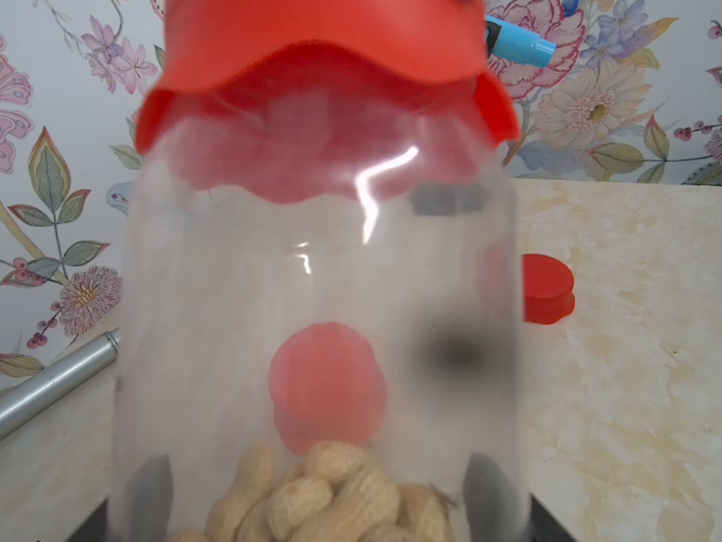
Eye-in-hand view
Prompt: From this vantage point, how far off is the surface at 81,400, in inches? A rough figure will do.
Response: 16in

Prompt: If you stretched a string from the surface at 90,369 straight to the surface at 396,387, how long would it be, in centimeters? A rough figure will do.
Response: 47cm

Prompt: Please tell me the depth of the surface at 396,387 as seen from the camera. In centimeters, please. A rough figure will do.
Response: 5cm

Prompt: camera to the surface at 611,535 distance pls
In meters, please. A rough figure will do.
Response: 0.28m

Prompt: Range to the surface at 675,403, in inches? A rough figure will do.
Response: 13in

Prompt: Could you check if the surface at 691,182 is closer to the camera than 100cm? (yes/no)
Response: Yes

